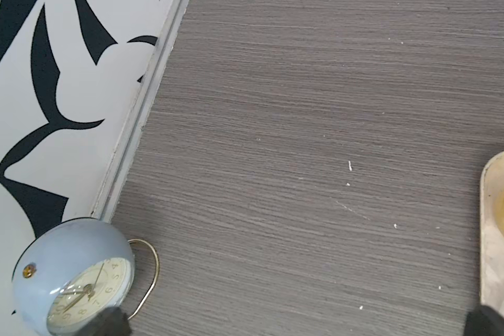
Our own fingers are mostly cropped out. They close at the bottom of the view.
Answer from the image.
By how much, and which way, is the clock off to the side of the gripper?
165 millimetres to the left
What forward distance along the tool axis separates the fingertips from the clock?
Around 129 millimetres
